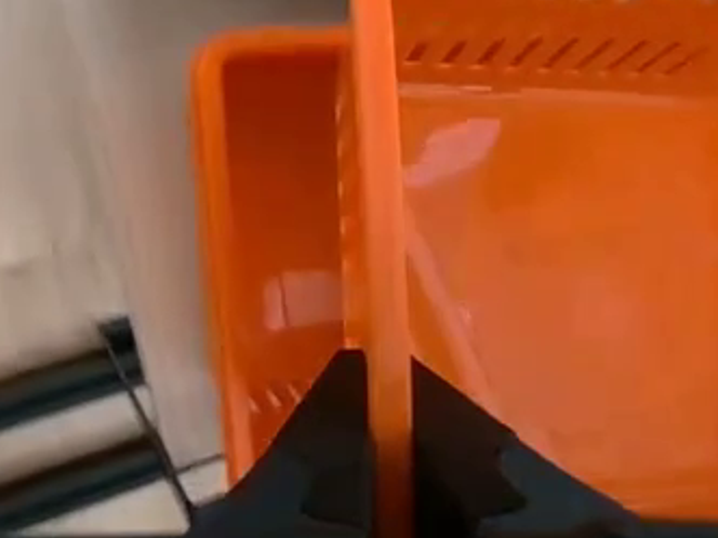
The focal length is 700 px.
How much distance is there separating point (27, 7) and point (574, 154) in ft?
0.771

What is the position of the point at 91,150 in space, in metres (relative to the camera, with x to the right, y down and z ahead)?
(-0.125, -0.055, 0.315)

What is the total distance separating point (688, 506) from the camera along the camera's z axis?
0.681 ft

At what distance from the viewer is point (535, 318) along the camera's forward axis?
0.198m

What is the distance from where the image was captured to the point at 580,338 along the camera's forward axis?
0.202 meters

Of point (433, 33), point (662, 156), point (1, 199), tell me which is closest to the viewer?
point (433, 33)

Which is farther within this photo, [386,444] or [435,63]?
[435,63]

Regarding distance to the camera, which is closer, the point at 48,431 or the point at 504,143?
the point at 504,143

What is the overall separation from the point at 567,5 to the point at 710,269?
0.097 m

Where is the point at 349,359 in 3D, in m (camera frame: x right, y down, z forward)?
(-0.002, 0.014, 0.104)

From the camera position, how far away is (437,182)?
192 millimetres

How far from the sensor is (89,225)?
324 mm

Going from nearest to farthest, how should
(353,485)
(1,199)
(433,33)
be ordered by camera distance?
(353,485), (433,33), (1,199)

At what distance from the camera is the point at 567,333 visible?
0.201 m

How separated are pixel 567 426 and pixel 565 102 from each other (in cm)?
9.1

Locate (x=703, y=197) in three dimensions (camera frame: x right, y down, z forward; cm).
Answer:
(10.1, -2.1, 21.6)

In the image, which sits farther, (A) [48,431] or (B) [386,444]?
(A) [48,431]

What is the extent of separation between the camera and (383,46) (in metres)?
0.092

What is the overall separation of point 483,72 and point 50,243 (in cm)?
22.4

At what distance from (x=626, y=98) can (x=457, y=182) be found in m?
0.059

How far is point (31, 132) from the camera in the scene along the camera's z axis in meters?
0.302

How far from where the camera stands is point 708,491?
210 millimetres
